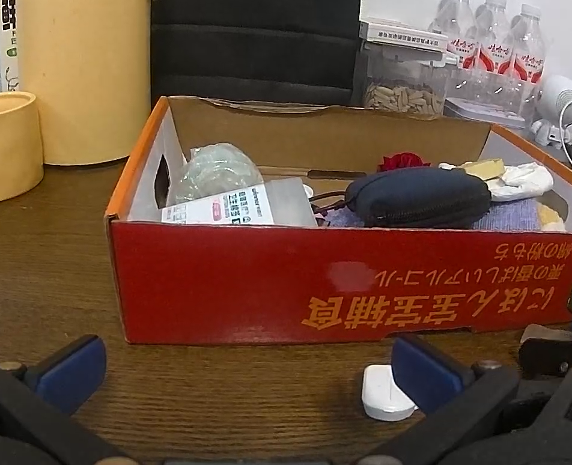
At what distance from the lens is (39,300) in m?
0.228

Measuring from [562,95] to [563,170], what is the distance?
361 millimetres

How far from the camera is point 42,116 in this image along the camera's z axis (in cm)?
36.4

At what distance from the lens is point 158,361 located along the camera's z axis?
0.204m

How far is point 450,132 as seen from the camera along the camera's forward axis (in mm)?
419

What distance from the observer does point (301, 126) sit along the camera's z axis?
396 millimetres

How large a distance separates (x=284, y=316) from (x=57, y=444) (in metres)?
0.152

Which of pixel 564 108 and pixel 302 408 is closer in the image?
pixel 302 408

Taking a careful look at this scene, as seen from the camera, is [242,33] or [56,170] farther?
[242,33]

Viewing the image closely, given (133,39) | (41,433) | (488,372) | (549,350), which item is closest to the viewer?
(41,433)

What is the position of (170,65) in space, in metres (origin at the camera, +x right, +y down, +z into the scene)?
(-0.136, -0.201, 0.500)

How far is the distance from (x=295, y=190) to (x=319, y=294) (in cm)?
5.7

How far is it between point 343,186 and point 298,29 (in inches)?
8.38

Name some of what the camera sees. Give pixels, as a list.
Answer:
- small white rounded case (385, 389)

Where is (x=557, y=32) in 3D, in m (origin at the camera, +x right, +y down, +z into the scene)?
(0.456, -0.326, 0.591)

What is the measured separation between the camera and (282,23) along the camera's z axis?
1.588ft

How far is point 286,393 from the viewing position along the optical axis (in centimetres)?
19.5

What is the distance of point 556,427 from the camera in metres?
0.064
